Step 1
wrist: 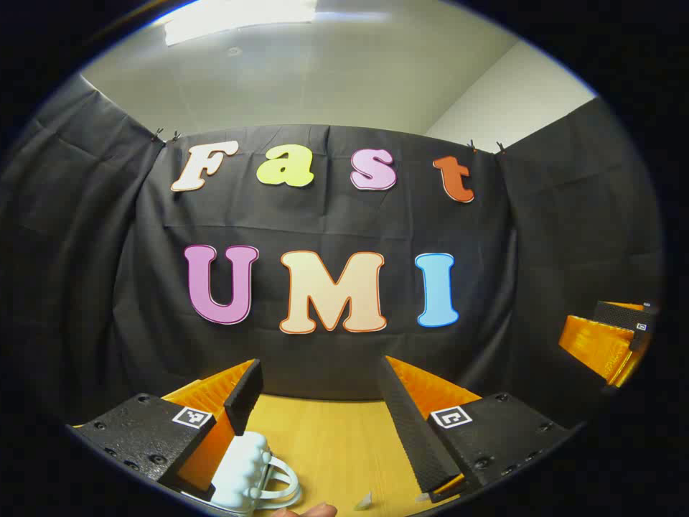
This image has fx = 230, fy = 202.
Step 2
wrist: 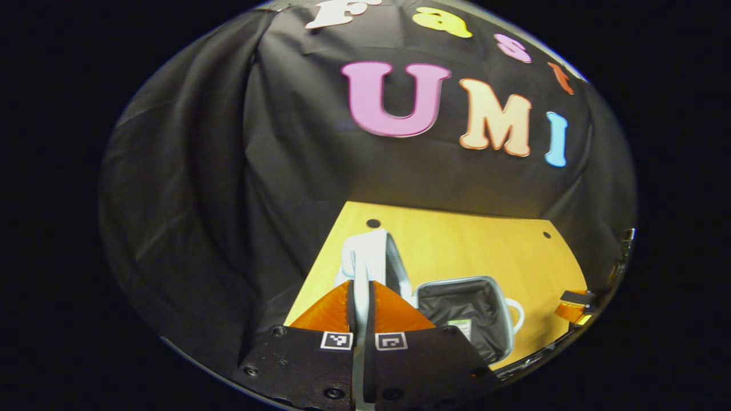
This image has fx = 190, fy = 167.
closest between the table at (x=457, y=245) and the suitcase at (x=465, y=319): the suitcase
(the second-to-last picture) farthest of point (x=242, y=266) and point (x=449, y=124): point (x=449, y=124)
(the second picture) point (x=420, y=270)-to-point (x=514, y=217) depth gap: 19.5 cm
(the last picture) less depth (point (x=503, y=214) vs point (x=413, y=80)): point (x=413, y=80)
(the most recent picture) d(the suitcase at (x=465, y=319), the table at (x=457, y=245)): 31.2 cm
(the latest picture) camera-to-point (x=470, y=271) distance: 47.3 cm
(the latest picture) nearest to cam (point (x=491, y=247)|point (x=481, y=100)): point (x=481, y=100)
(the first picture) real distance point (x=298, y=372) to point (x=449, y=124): 249.1 cm
